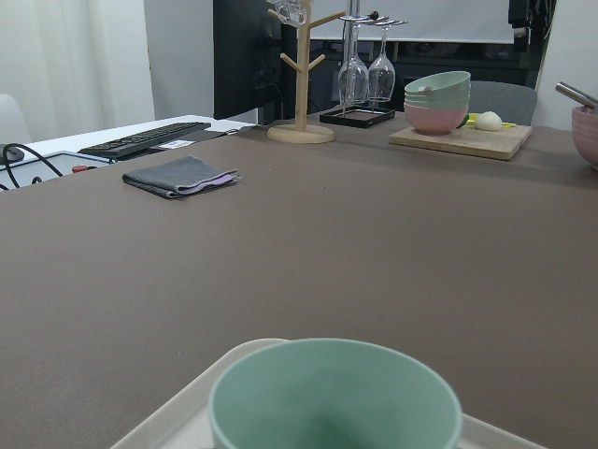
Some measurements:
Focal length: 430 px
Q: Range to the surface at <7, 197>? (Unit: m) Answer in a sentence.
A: The distance from the camera to the surface at <7, 197> is 0.56 metres.
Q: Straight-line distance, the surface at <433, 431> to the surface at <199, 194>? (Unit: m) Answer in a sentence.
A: Measured point to point, the surface at <433, 431> and the surface at <199, 194> are 0.48 metres apart.
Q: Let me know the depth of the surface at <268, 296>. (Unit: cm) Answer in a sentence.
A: The distance from the camera to the surface at <268, 296> is 36 centimetres.
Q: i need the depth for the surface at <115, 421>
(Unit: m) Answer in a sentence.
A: The surface at <115, 421> has a depth from the camera of 0.24 metres.
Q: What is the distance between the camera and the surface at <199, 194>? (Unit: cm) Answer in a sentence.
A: From the lens, the surface at <199, 194> is about 59 centimetres away.
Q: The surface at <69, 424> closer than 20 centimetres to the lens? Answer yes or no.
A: No.
